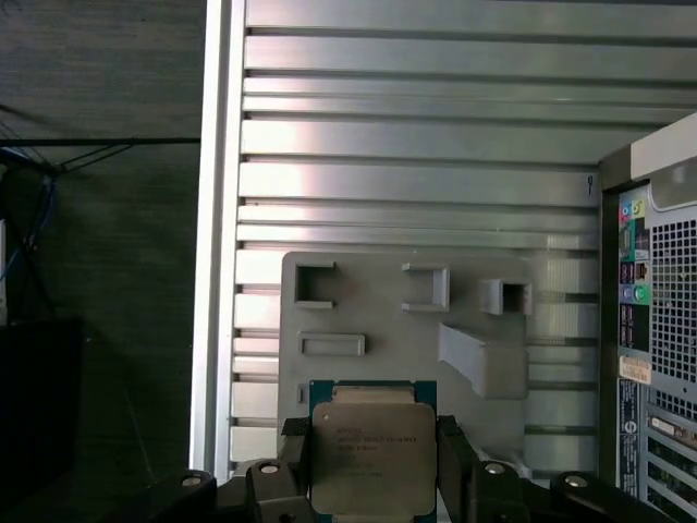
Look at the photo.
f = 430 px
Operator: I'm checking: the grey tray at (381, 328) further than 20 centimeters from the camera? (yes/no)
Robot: Yes
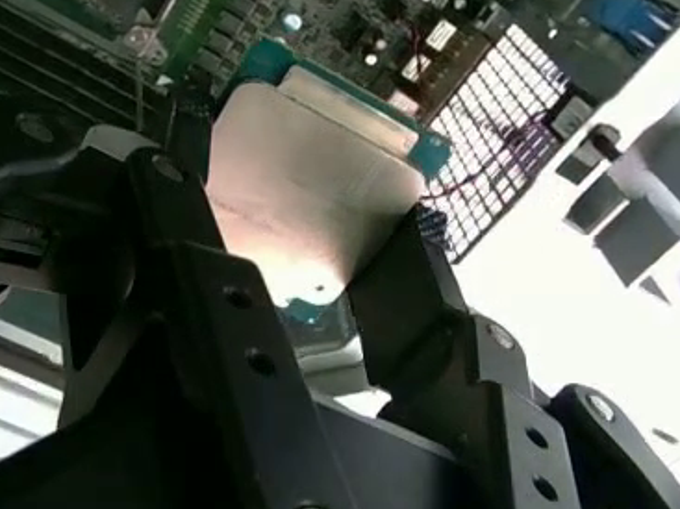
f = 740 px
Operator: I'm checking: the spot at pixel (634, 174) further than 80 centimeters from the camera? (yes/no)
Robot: No
